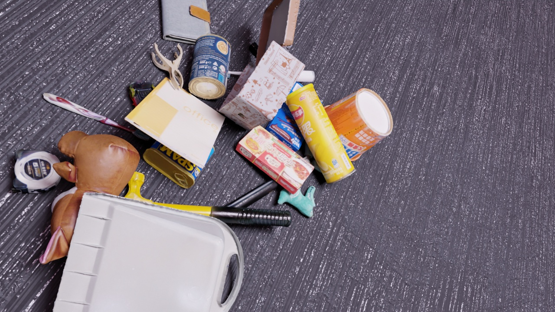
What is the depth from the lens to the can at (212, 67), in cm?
80.8
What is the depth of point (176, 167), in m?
0.701
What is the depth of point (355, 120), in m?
0.866
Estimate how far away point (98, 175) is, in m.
0.535
